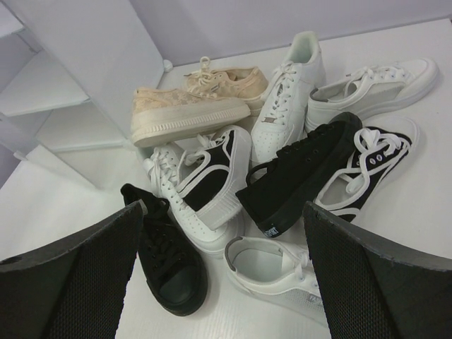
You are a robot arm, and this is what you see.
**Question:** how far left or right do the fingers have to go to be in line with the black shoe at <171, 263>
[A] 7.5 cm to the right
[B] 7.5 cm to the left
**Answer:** [B]

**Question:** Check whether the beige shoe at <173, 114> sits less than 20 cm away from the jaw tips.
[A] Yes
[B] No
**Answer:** [B]

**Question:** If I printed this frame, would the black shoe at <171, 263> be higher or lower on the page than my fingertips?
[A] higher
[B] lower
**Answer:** [B]

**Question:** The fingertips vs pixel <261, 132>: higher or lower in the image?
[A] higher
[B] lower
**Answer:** [B]

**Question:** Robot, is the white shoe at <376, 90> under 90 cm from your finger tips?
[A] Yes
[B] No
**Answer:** [A]

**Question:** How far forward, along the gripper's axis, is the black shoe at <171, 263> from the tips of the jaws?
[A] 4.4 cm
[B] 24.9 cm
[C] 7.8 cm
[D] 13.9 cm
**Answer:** [C]

